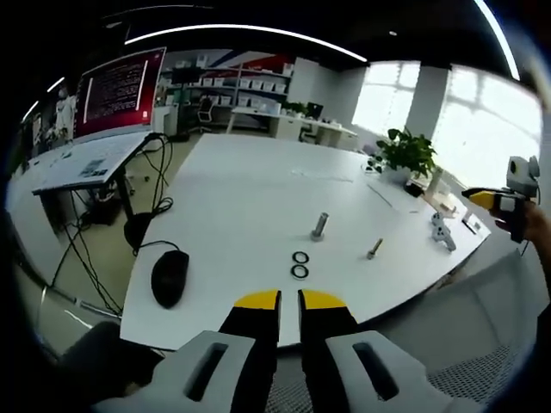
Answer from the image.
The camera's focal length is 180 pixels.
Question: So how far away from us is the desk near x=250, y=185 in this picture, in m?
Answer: 0.577 meters or so.

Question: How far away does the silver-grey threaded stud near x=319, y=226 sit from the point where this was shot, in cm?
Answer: I'd estimate 40.9 centimeters.

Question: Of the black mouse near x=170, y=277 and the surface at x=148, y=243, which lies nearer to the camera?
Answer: That would be the black mouse near x=170, y=277.

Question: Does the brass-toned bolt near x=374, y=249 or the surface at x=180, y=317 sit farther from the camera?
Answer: The brass-toned bolt near x=374, y=249 is farther.

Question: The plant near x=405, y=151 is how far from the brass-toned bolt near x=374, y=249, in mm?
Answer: 817 millimeters

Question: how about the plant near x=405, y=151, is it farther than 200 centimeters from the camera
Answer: No

